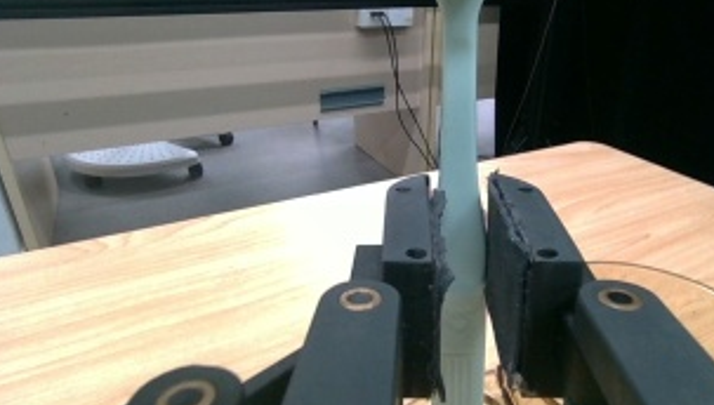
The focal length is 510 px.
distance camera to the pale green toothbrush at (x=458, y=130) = 95 mm
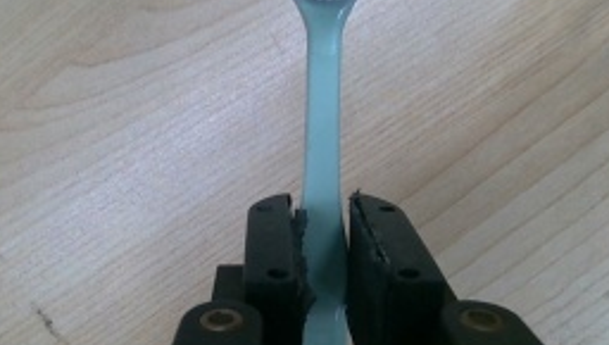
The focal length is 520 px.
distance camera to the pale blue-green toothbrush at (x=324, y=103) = 103 mm
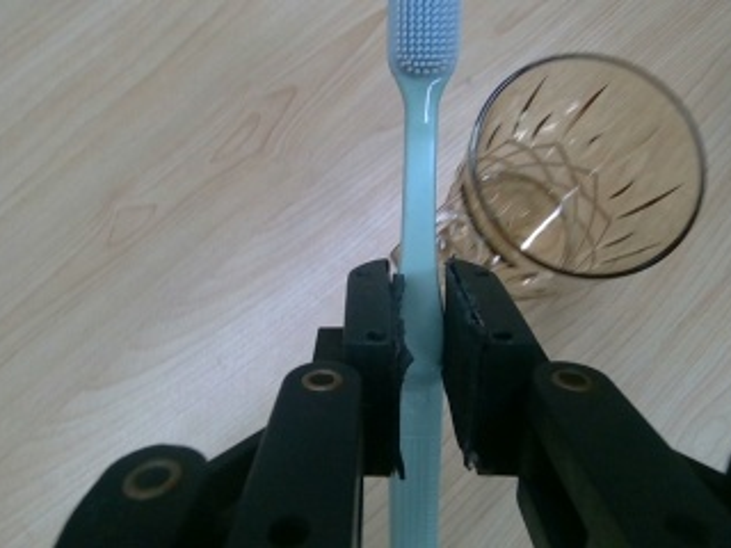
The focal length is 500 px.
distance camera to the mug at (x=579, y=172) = 236 mm
